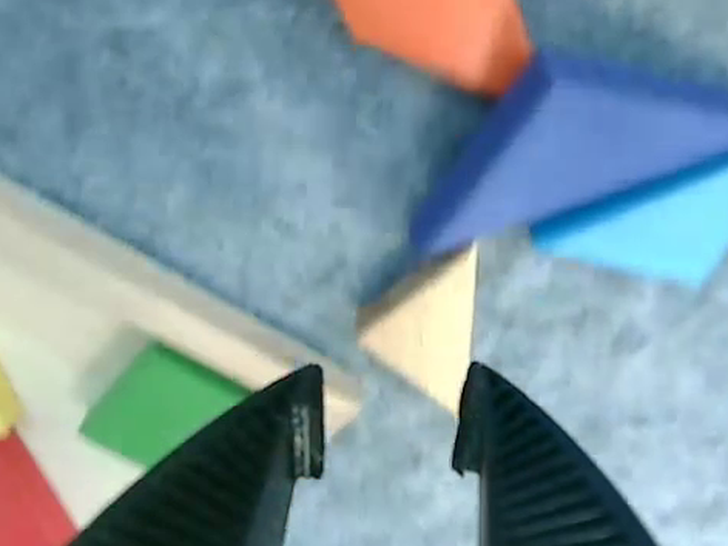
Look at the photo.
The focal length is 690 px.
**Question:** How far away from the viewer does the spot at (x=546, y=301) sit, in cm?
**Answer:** 15 cm

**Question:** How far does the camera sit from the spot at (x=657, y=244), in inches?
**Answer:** 5 in

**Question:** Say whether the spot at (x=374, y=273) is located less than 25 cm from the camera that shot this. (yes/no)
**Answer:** Yes

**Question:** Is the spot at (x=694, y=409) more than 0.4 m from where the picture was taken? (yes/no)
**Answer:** No

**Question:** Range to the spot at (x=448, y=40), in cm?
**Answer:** 11 cm

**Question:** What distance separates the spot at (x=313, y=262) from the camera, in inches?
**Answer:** 6 in

